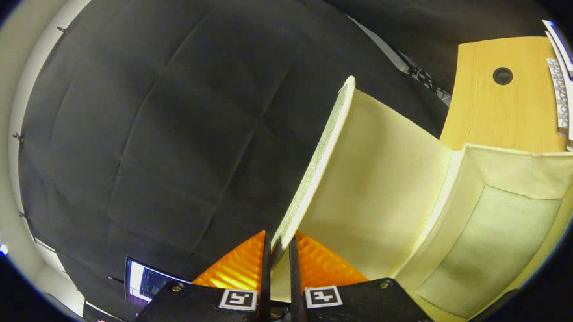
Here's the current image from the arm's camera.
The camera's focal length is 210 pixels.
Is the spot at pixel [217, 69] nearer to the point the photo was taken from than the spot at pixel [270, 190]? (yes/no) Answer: Yes.
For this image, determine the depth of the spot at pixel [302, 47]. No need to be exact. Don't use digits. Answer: Twenty-six inches.
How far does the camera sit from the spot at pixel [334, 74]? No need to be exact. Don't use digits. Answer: Twenty-seven inches.
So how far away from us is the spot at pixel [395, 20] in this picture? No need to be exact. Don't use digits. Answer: Twenty inches.
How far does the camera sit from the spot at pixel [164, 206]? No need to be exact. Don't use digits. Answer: Twenty-six inches.
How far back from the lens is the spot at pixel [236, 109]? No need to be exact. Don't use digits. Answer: Twenty-six inches.
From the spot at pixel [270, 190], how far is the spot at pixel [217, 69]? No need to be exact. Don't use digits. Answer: Twenty inches.
